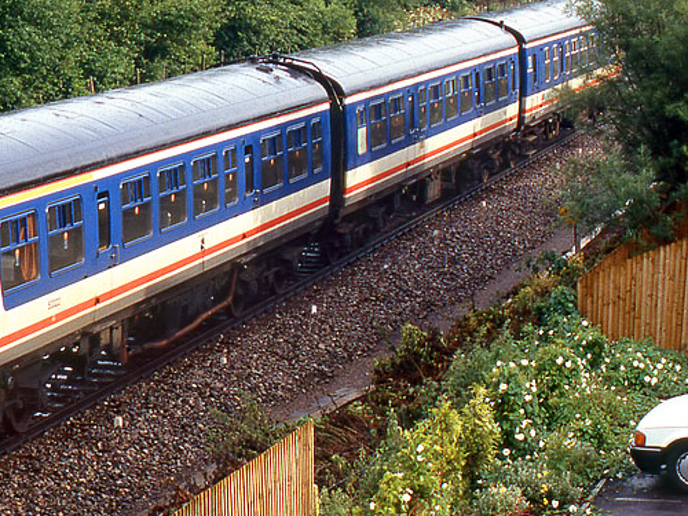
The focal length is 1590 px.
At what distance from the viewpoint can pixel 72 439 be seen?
16789 mm

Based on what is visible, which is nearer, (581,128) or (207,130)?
(207,130)

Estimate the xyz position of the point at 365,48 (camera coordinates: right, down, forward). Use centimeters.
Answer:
(40, -393, 2979)

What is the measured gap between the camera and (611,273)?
20.5 meters

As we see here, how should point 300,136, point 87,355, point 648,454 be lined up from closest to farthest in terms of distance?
point 648,454
point 87,355
point 300,136

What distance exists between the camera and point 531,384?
16.5 metres

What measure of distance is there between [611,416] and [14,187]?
664 centimetres

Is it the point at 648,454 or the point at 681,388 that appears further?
the point at 681,388

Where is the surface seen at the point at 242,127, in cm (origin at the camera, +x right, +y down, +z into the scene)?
(-141, -182, 2198)

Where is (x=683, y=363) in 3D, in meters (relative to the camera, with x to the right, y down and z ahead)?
(4.10, 1.27, 19.69)

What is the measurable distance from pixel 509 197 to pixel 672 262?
12.8m

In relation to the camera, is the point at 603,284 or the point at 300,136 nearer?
the point at 603,284

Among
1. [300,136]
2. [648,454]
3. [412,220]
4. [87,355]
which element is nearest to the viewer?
[648,454]

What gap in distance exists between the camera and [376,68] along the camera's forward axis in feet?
92.1

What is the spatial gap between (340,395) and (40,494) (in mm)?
5116

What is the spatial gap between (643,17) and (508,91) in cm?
1219

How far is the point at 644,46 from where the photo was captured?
2362cm

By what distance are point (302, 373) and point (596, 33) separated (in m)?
8.31

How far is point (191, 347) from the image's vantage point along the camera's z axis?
2093cm

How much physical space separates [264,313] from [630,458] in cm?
836

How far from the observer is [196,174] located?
20.4 meters

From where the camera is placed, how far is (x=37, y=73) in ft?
104

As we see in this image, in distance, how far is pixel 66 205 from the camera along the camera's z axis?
1688 centimetres
